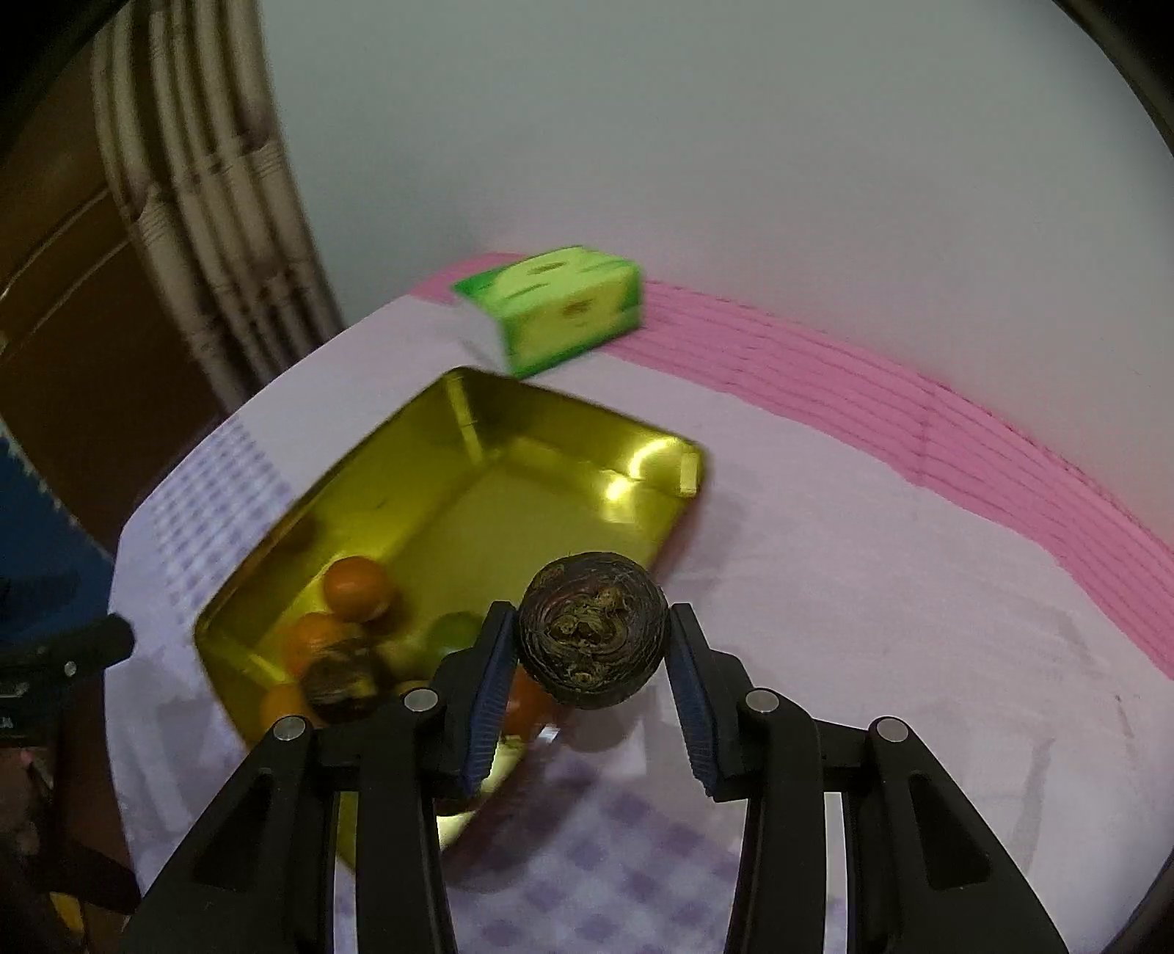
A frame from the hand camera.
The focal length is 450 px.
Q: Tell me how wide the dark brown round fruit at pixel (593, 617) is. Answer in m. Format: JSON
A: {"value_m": 0.04}
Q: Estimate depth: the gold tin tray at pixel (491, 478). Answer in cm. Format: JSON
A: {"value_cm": 27}
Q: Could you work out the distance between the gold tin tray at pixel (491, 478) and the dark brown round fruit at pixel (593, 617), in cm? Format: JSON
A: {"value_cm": 18}
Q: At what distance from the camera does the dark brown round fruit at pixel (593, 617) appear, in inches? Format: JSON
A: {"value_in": 4}
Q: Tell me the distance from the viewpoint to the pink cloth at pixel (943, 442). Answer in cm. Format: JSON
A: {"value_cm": 27}
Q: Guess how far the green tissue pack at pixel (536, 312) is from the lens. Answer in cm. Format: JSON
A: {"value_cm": 31}
